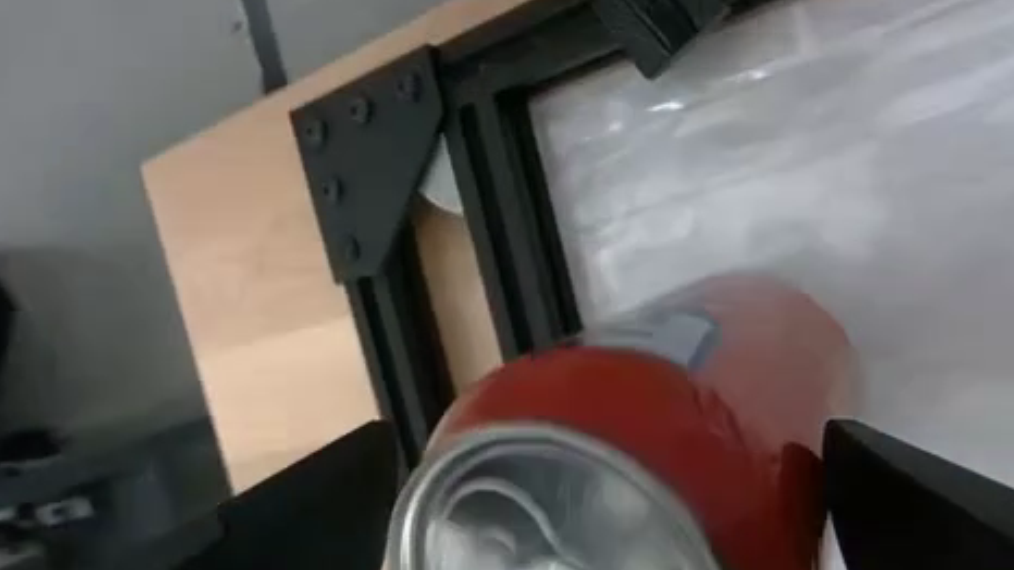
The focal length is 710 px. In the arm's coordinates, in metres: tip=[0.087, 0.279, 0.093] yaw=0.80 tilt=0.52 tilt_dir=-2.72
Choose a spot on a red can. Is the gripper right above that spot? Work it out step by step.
Red can: pixel (629, 521)
Spot straight below the gripper: (602, 450)
Error right in the image ≈ 0.012 m
Error up in the image ≈ -0.002 m
Image right, in the arm's axes = (cos(yaw), sin(yaw)) = (cos(0.80), sin(0.80)) = (0.697, 0.717)
Image up, in the arm's axes = (-sin(yaw), cos(yaw)) = (-0.717, 0.697)
Move = error right × image right + error up × image up = 0.012 × (0.697, 0.717) + (-0.002) × (-0.717, 0.697) = (0.010, 0.007) m
Goal = tip + move = (0.087, 0.279) + (0.010, 0.007) = (0.097, 0.286) m
Distance to move = √(0.010² + 0.007²) = 0.012 m
Lined up (within 0.02 m)? 0.012 < 0.02, so yes
